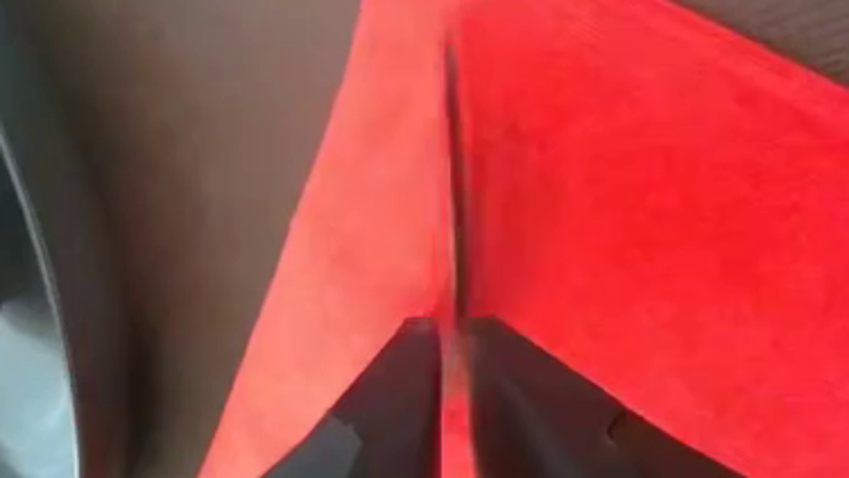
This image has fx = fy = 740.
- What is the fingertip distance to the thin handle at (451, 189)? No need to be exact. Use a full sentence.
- The thin handle at (451, 189) lies roughly 3 cm from the fingertips.
